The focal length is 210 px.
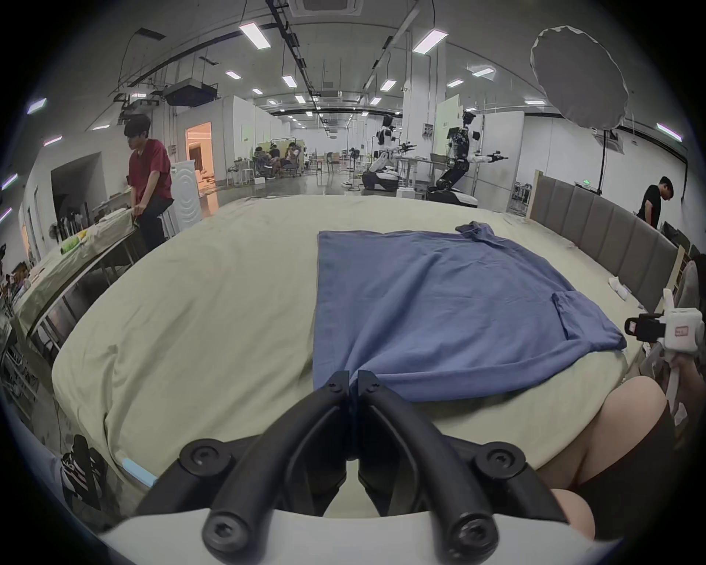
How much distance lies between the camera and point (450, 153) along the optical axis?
2.40 metres

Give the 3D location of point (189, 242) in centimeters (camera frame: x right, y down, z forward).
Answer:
(-50.0, -12.5, 50.3)

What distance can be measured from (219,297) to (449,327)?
349 millimetres

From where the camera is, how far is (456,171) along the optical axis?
2315 millimetres

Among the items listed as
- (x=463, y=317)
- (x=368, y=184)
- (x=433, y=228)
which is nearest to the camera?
(x=463, y=317)

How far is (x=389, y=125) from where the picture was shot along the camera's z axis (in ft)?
10.79

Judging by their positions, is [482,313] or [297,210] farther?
[297,210]

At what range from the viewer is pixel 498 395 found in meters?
0.16

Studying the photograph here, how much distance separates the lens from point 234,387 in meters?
0.17

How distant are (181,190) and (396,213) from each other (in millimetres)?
2479

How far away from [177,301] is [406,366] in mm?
368

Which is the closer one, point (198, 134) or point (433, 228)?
point (433, 228)

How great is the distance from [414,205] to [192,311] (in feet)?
3.15

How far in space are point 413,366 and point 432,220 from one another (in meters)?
0.65

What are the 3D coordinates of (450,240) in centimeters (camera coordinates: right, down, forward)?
(27.0, -11.9, 53.0)

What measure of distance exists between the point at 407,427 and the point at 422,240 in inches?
19.68

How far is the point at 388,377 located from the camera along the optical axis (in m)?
0.16

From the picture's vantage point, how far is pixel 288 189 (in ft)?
14.06

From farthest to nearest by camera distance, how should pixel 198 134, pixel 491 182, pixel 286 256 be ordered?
pixel 198 134, pixel 491 182, pixel 286 256

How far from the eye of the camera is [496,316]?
27.6 centimetres

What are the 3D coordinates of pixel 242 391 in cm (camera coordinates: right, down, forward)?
(-11.1, 10.8, 17.3)

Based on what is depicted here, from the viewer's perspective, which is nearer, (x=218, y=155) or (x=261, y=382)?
(x=261, y=382)

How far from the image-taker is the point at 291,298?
0.30 meters
